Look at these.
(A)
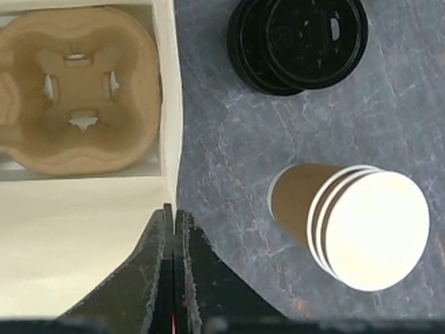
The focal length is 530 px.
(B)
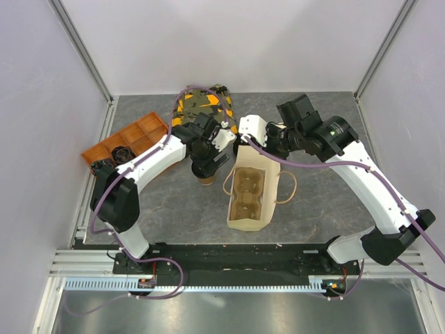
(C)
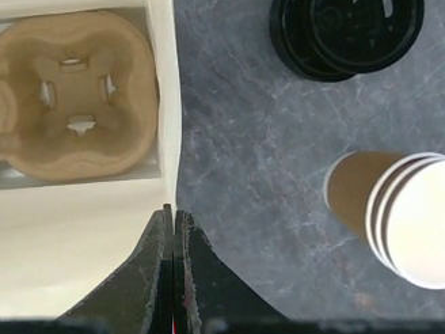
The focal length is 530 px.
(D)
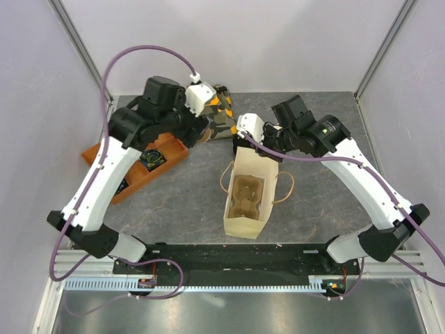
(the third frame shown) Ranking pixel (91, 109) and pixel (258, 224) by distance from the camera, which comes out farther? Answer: pixel (258, 224)
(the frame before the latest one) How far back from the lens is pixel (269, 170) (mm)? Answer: around 447 mm
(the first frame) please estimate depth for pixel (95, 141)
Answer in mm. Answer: around 341 mm
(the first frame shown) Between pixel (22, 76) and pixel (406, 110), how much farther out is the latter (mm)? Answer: around 209 mm
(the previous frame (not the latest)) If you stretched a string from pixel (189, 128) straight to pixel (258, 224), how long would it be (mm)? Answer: around 102 mm
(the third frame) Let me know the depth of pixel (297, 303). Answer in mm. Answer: around 478 mm
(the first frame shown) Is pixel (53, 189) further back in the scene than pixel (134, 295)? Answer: yes
